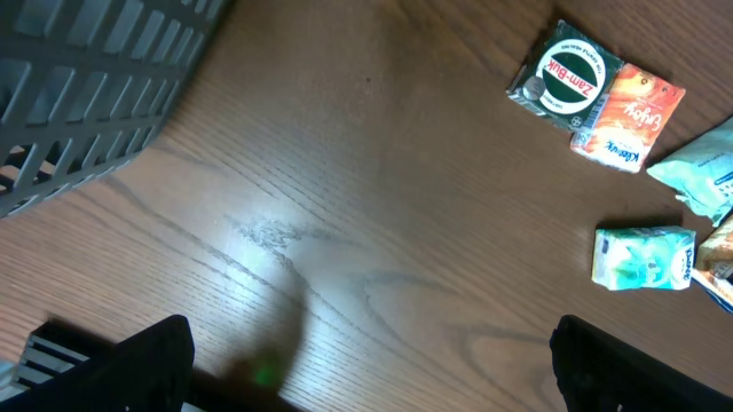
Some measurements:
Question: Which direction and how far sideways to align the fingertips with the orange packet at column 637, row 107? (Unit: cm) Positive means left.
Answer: -21.0

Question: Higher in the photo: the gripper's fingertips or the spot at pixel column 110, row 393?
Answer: the gripper's fingertips

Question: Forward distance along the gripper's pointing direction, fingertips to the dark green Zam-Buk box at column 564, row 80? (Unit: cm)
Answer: 23.1

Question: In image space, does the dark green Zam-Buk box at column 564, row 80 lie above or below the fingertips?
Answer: above

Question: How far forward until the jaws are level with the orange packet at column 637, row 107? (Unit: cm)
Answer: 22.2

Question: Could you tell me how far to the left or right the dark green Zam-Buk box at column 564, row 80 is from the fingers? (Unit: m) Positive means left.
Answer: -0.152

